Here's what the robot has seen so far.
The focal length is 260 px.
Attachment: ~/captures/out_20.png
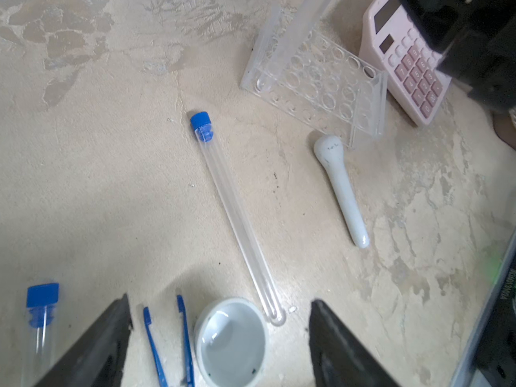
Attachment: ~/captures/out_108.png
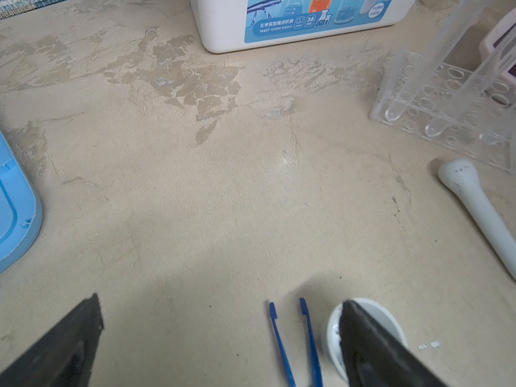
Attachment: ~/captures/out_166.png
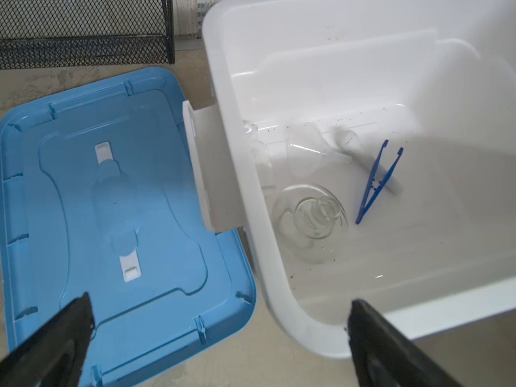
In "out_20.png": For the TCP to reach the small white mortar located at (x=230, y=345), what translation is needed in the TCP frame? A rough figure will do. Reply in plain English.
0.01 m right, 0.09 m down and 0.05 m forward to get there.
